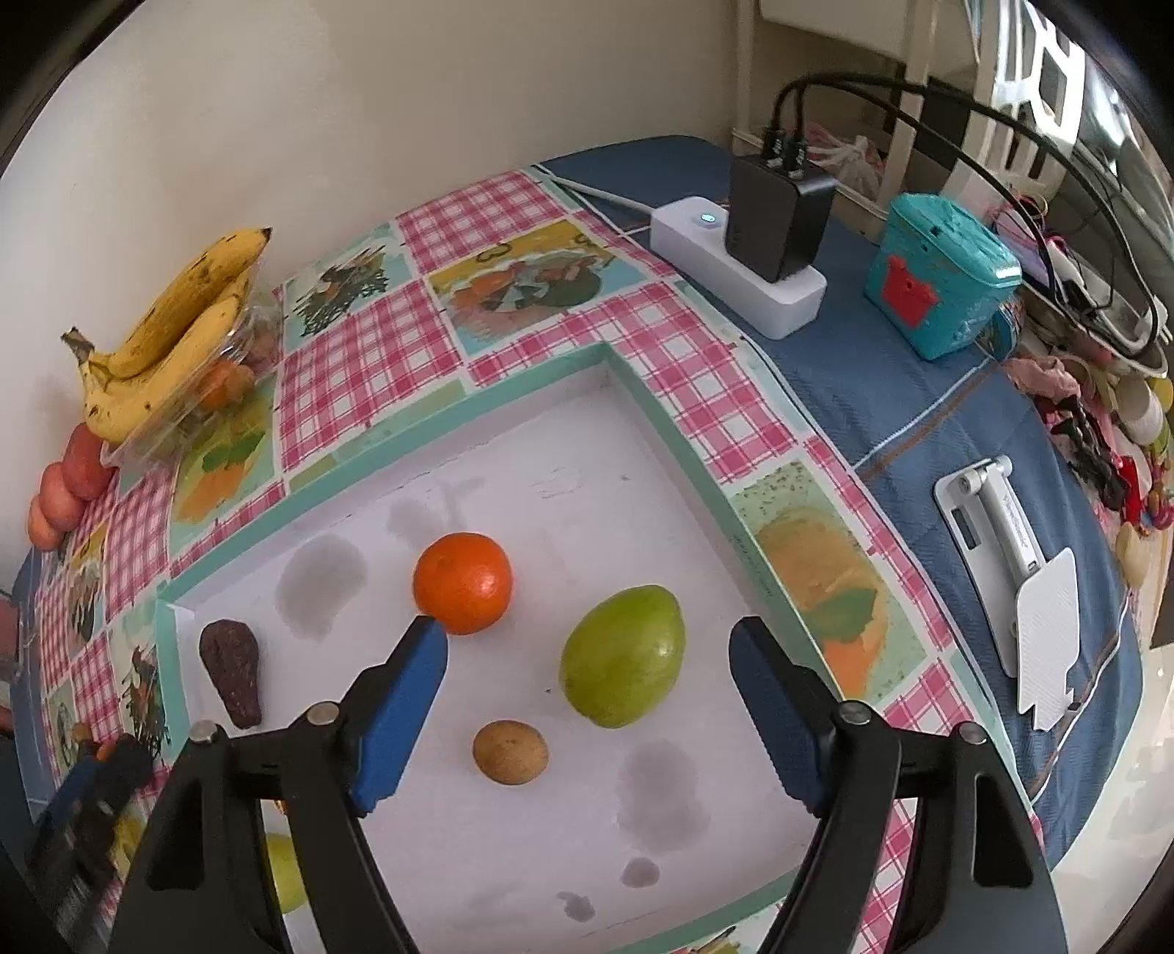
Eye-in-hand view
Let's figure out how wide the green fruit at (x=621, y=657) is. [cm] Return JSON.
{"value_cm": 5.0}
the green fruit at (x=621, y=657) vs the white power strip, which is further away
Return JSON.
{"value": "white power strip"}
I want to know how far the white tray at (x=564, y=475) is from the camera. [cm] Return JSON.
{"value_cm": 20.0}
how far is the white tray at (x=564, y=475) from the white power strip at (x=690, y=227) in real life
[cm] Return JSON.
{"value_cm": 17.8}
